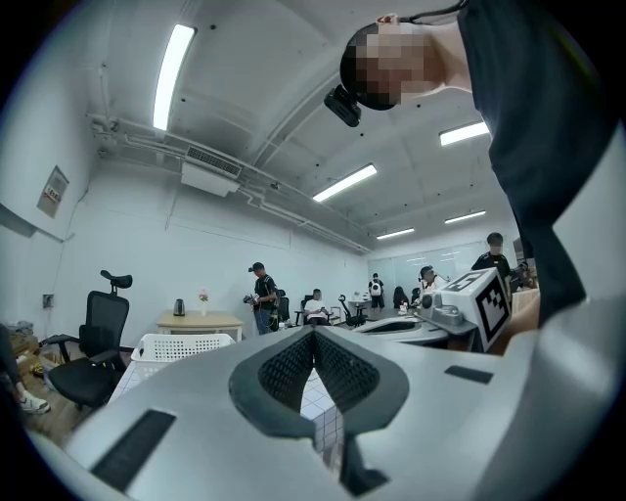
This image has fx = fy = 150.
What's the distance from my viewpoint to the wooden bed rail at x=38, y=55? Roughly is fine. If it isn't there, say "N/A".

N/A

Does this frame include the wooden desk? Answer yes or no.

yes

Give a pixel on a kettle, and its distance along the optical axis in m. If it isn't there, say "N/A".

x=181, y=308, 1.5 m

Find a standing person and give the pixel. If it isn't there, say "N/A".

x=262, y=302

